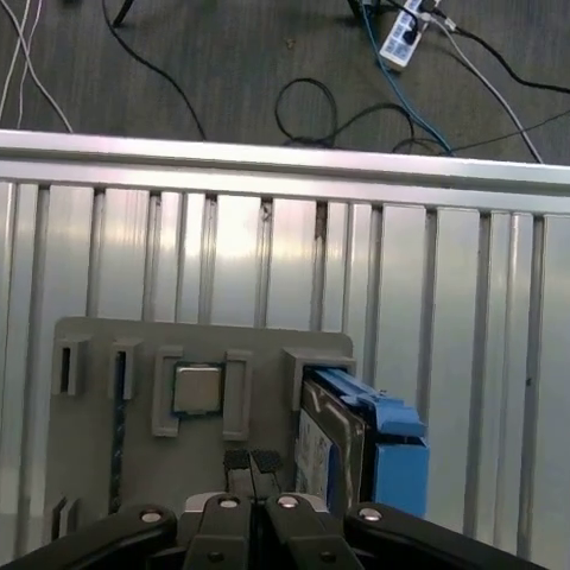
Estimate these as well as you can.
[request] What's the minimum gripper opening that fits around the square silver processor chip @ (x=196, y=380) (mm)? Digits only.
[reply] 31
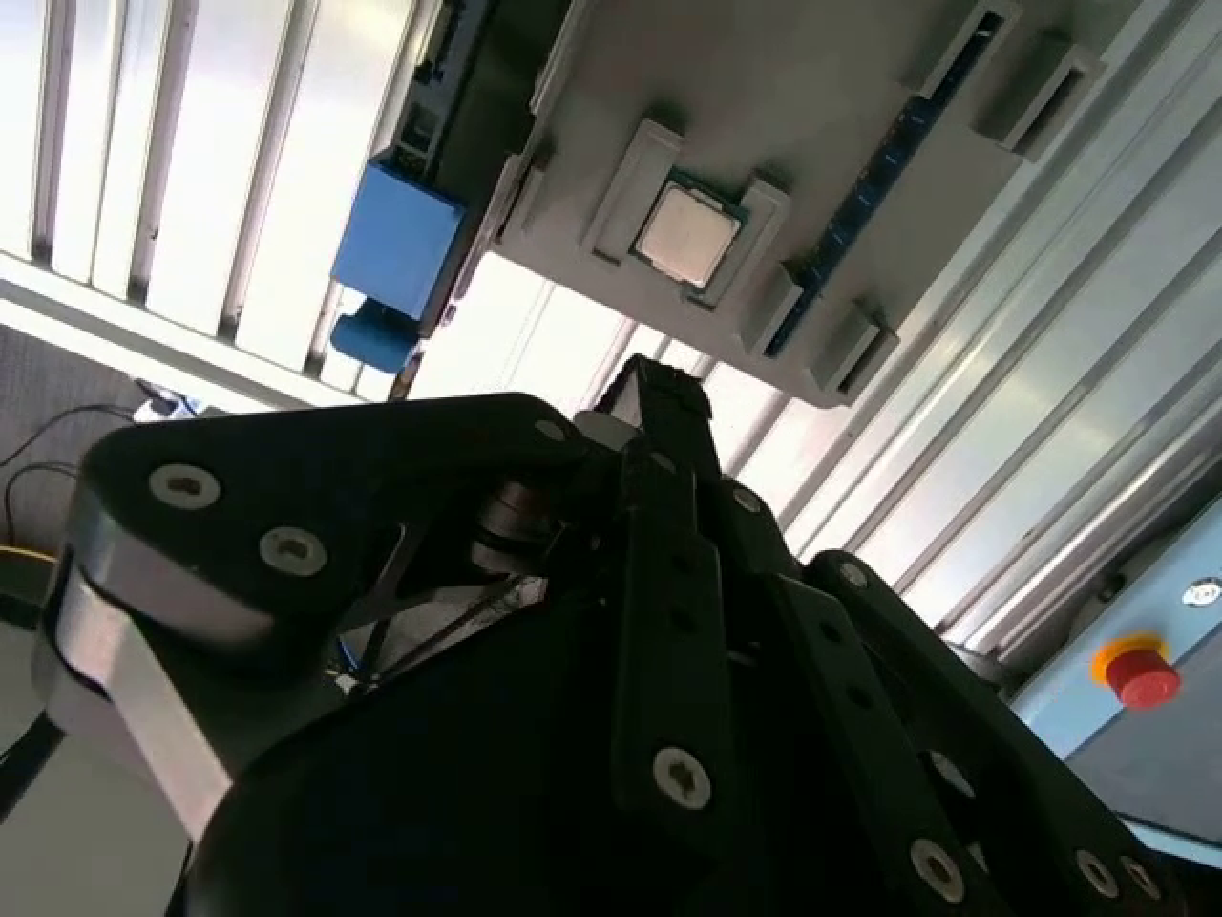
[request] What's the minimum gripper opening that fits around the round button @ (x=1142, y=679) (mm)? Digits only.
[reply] 28
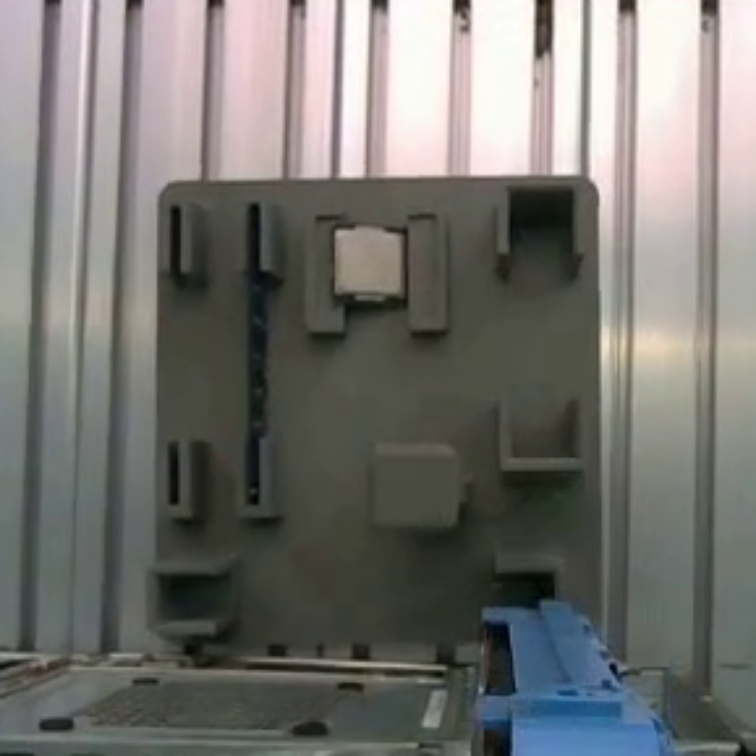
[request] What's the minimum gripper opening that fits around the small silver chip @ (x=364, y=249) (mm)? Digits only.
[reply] 31
